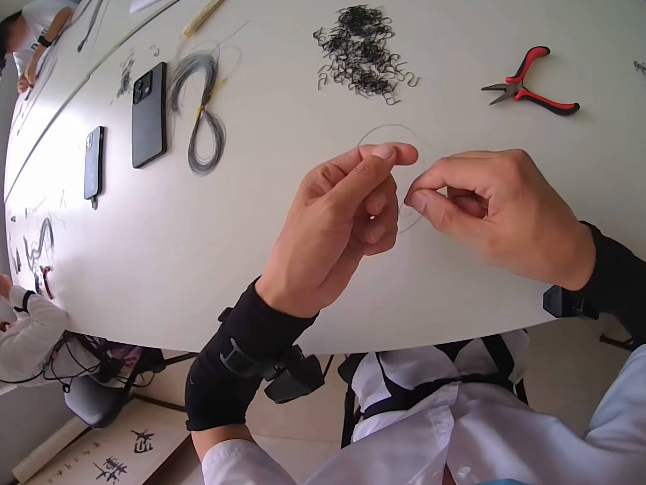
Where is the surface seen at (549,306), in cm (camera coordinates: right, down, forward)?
(21.5, 6.1, 20.8)

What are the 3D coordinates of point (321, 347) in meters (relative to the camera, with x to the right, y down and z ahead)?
(-0.003, 0.119, 0.314)

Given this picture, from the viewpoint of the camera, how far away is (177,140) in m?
0.344

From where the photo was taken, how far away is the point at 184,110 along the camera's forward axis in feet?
1.101

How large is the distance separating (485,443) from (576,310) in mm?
154

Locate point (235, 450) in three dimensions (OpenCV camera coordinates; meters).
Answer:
(-0.090, 0.206, 0.223)

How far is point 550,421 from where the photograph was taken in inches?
7.61

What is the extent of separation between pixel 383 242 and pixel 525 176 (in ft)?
0.374

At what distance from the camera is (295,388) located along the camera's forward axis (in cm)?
22.7

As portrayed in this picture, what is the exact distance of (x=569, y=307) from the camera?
0.604ft

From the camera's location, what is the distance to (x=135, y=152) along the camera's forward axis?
1.168 ft

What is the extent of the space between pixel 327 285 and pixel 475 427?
0.744ft

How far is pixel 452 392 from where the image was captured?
33.2 centimetres

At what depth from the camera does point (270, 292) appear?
0.648ft

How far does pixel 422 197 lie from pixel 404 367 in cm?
34.8

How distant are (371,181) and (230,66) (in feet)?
2.213

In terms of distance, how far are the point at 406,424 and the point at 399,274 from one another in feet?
0.592

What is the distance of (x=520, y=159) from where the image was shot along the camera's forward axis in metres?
0.138
